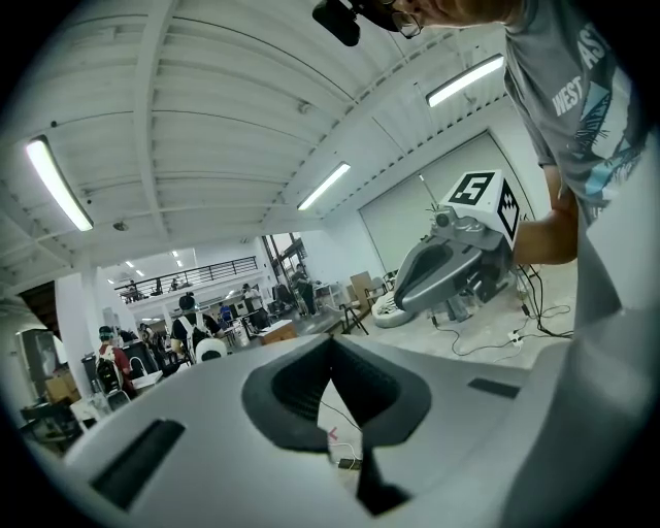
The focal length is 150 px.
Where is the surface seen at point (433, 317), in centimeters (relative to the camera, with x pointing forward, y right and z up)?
(209.3, 162.1, -86.4)

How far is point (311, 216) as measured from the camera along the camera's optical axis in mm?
4022

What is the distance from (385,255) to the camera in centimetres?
382.9

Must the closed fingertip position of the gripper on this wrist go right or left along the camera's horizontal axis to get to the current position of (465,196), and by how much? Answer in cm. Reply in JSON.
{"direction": "right", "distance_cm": 16.1}

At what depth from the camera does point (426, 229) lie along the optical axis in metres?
3.106

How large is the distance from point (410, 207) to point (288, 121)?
2.990 metres

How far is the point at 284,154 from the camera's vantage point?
1.713m

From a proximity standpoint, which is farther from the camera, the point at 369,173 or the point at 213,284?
the point at 213,284

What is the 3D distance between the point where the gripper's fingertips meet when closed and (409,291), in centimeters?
9.8

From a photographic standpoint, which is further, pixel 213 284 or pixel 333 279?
pixel 213 284

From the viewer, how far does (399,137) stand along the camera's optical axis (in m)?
2.072

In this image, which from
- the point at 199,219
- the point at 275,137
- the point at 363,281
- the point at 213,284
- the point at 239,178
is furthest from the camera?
the point at 213,284

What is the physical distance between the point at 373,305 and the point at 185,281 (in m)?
7.720

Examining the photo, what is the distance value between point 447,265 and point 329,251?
4.561 meters

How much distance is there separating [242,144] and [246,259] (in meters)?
6.482

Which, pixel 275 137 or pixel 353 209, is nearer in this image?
pixel 275 137

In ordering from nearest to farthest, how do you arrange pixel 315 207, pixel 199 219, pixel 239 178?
pixel 239 178, pixel 199 219, pixel 315 207

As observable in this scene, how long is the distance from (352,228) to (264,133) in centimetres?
310.0

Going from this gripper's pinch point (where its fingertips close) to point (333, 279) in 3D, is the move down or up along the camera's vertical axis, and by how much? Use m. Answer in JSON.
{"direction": "down", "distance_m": 0.518}

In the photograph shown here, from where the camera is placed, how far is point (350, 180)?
9.918 ft

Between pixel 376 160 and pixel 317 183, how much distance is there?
4.037 ft

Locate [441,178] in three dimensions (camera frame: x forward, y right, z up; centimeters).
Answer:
(264.3, 237.0, 175.6)

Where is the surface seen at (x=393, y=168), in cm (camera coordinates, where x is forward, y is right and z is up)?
(301.9, 141.6, 207.6)

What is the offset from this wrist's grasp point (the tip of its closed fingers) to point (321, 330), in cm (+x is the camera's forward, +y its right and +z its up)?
(319.0, -19.5, -148.2)

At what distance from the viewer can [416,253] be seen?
0.193 m

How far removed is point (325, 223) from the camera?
4542 millimetres

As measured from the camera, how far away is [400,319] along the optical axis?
248.7 cm
